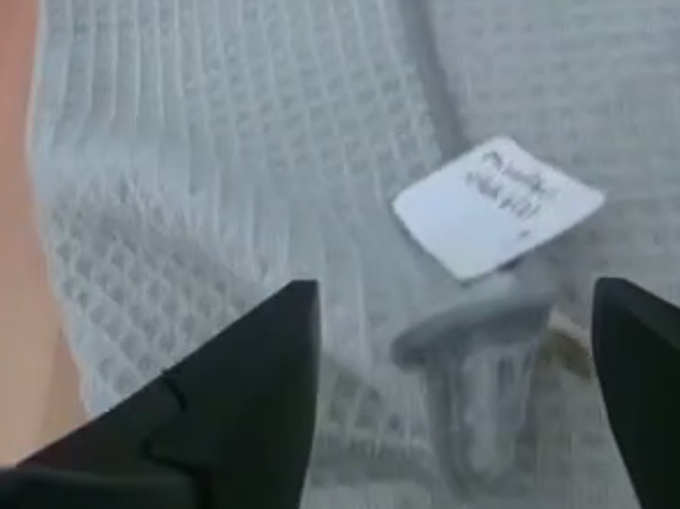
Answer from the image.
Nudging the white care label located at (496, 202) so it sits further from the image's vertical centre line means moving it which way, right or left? Right
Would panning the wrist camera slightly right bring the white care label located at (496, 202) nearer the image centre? Yes
